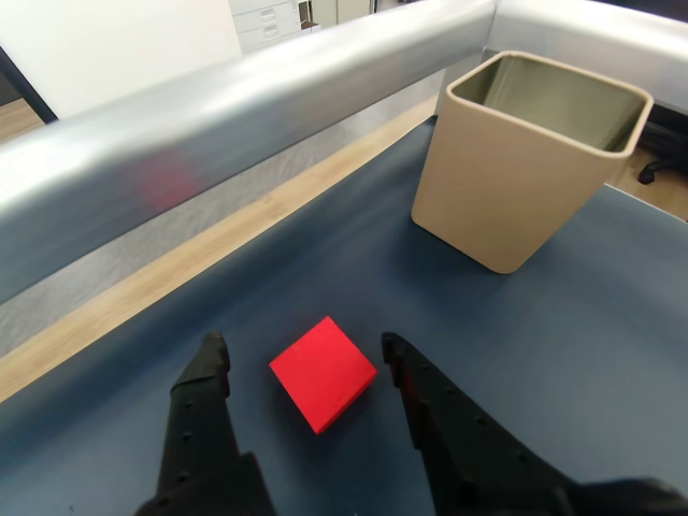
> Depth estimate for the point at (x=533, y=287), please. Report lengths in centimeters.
22 cm
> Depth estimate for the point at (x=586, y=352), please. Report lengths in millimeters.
186 mm
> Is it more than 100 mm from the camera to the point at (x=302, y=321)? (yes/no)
Yes
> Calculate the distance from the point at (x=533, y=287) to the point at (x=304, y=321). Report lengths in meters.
0.11 m
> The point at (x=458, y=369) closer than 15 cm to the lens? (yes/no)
No
